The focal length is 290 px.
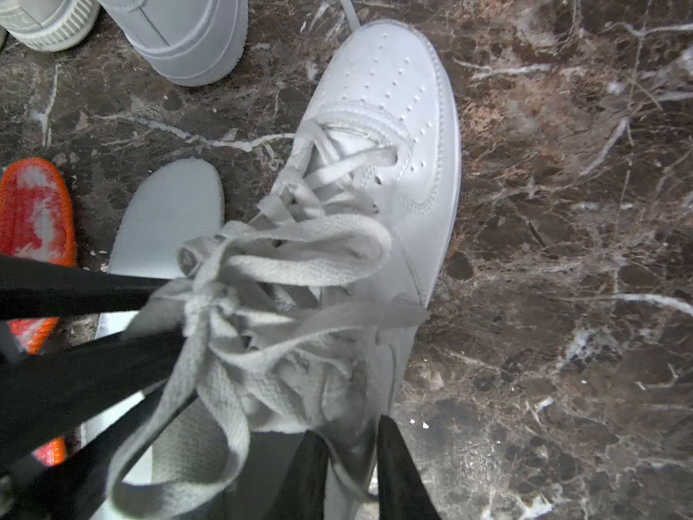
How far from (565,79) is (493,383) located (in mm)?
186

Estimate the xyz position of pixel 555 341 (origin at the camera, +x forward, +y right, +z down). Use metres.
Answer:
(0.173, 0.125, 0.046)

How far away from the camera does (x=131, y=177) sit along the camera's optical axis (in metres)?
0.23

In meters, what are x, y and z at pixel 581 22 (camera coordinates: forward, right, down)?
(0.192, 0.153, -0.144)

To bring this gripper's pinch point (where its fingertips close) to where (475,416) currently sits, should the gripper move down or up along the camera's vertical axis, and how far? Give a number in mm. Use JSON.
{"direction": "down", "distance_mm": 36}

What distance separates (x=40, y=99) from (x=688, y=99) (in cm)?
48.2

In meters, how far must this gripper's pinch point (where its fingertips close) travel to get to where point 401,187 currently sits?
0.10

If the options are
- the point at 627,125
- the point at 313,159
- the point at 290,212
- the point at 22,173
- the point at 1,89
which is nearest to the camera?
the point at 290,212

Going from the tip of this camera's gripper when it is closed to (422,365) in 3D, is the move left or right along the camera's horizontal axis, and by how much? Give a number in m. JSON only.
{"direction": "right", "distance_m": 0.047}

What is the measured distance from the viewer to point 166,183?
0.21m

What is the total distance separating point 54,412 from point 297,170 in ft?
0.32

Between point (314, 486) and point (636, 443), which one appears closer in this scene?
point (314, 486)

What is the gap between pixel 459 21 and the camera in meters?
0.21

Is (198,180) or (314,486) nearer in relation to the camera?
(314,486)

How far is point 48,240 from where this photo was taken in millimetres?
229

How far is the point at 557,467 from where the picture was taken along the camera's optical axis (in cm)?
16.4

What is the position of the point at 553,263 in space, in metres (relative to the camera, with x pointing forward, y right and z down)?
(0.178, 0.127, 0.002)

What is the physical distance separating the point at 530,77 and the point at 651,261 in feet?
0.42

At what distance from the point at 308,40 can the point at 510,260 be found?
0.680ft

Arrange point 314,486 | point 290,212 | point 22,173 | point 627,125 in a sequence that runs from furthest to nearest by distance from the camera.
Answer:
1. point 22,173
2. point 627,125
3. point 290,212
4. point 314,486

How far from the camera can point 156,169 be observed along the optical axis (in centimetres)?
23.2

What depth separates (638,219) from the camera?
0.569 feet

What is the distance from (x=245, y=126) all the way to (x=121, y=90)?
0.12m

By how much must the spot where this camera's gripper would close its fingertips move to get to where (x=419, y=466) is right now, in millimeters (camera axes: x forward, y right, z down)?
(82, 44, 65)

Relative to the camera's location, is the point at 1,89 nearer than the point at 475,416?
No

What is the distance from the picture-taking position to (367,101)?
0.15 m

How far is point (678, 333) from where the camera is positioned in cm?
16.3
